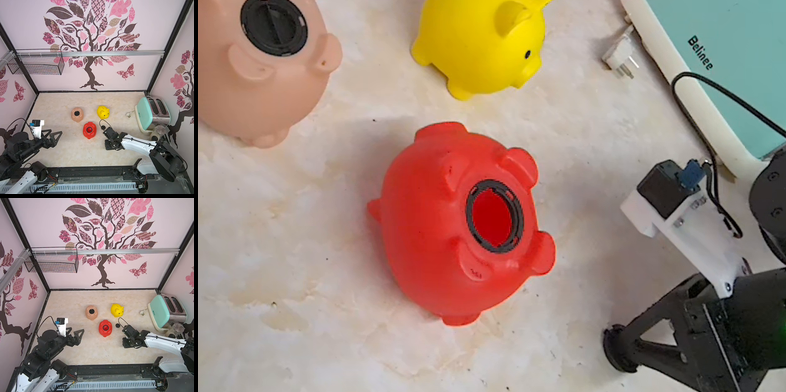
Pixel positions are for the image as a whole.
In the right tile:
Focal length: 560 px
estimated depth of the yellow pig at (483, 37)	47.2cm
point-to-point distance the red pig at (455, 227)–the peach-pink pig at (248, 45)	16.1cm
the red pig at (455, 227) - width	11.3cm
